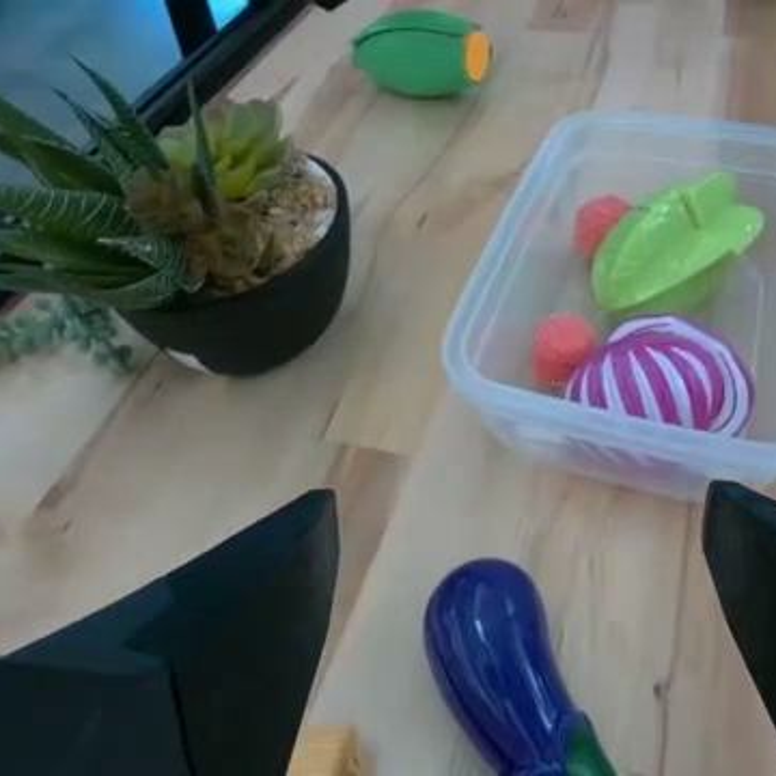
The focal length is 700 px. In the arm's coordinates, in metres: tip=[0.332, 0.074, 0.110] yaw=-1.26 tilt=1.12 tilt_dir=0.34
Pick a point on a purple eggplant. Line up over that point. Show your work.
Purple eggplant: pixel (501, 686)
Where the gripper would land: (517, 725)
Offset right in the picture ≈ -0.004 m
Offset up in the picture ≈ 0.010 m
Picture right, in the arm's axes = (cos(yaw), sin(yaw)) = (cos(-1.26), sin(-1.26)) = (0.306, -0.952)
Picture up, in the arm's axes = (-sin(yaw), cos(yaw)) = (0.952, 0.306)
Move = offset right × picture right + offset up × picture up = -0.004 × (0.306, -0.952) + 0.010 × (0.952, 0.306) = (0.008, 0.007) m
New position = tip + move = (0.332, 0.074) + (0.008, 0.007) = (0.340, 0.081) m
Distance to move = √(0.008² + 0.007²) = 0.011 m
Lined up before the move (within 0.02 m)? 0.011 < 0.02, so yes
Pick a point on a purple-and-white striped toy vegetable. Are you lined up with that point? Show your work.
Purple-and-white striped toy vegetable: pixel (669, 376)
Where the gripper would land: (517, 725)
Offset right in the picture ≈ 0.054 m
Offset up in the picture ≈ 0.096 m
Picture right, in the arm's axes = (cos(yaw), sin(yaw)) = (cos(-1.26), sin(-1.26)) = (0.306, -0.952)
Picture up, in the arm's axes = (-sin(yaw), cos(yaw)) = (0.952, 0.306)
Move = offset right × picture right + offset up × picture up = 0.054 × (0.306, -0.952) + 0.096 × (0.952, 0.306) = (0.108, -0.022) m
New position = tip + move = (0.332, 0.074) + (0.108, -0.022) = (0.440, 0.052) m
Distance to move = √(0.108² + (-0.022)²) = 0.110 m
Lined up (within 0.02 m)? 0.110 ≥ 0.02, so no
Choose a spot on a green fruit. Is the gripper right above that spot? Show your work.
Green fruit: pixel (425, 52)
Where the gripper would land: (517, 725)
Offset right in the picture ≈ -0.030 m
Offset up in the picture ≈ 0.368 m
Picture right, in the arm's axes = (cos(yaw), sin(yaw)) = (cos(-1.26), sin(-1.26)) = (0.306, -0.952)
Picture up, in the arm's axes = (-sin(yaw), cos(yaw)) = (0.952, 0.306)
Move = offset right × picture right + offset up × picture up = -0.030 × (0.306, -0.952) + 0.368 × (0.952, 0.306) = (0.341, 0.141) m
New position = tip + move = (0.332, 0.074) + (0.341, 0.141) = (0.673, 0.215) m
Distance to move = √(0.341² + 0.141²) = 0.369 m
Lined up (within 0.02 m)? 0.369 ≥ 0.02, so no
